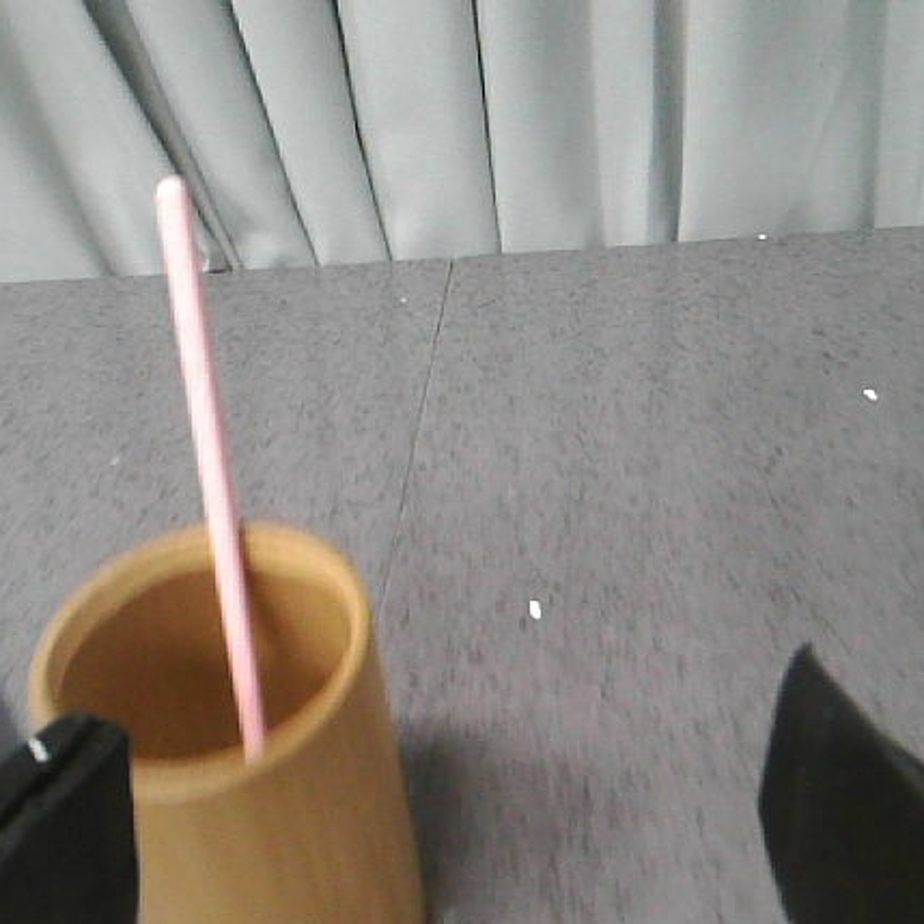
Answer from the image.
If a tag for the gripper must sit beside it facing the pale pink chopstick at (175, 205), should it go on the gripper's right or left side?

left

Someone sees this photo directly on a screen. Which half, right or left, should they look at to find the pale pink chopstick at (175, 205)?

left

